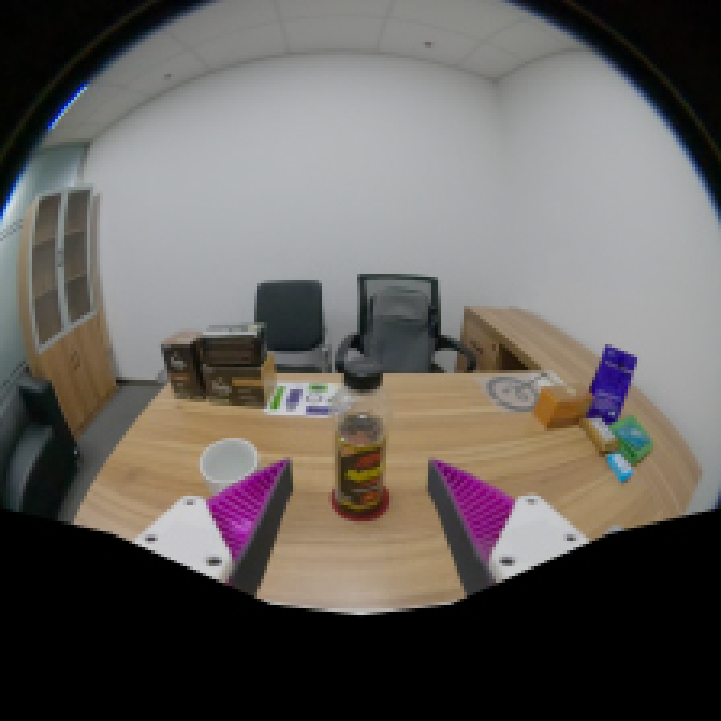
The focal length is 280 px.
**Does the bottle fit in 0.1 metres of space side to side?
[a] Yes
[b] No**
a

**I'm trying to figure out if the bottle or the white cup is closer to the camera. Which?
[a] the bottle
[b] the white cup**
a

**What distance separates the bottle seen at (362, 410) from the white cup seen at (226, 461)?
[a] 0.35 metres
[b] 0.24 metres
[c] 0.51 metres**
b

